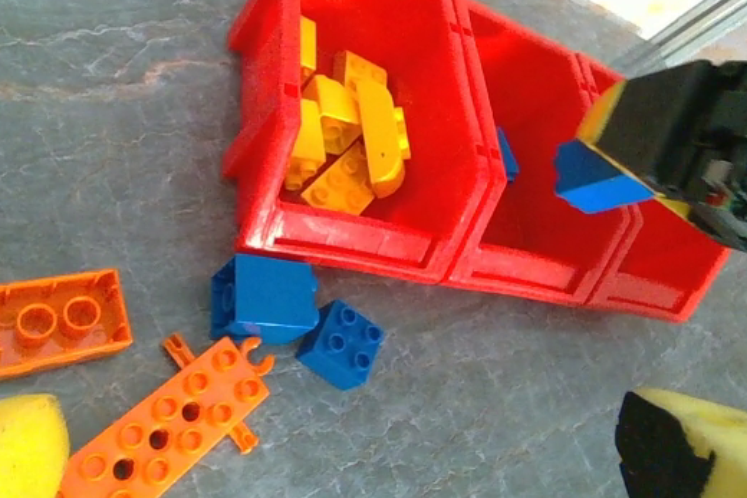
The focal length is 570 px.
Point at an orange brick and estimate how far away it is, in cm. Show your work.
Location: (61, 319)
Edges: (49, 277), (63, 365)
Apparent span = √((63 − 49)² + (365 − 277)²) = 89 px
Real span ≈ 3.4 cm
Distance from the camera = focal length × real span / apparent span = 570 × 3.4 / 89 = 21.8 cm
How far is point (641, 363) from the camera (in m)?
0.426
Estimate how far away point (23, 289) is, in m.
0.211
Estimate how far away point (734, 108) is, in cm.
22.4
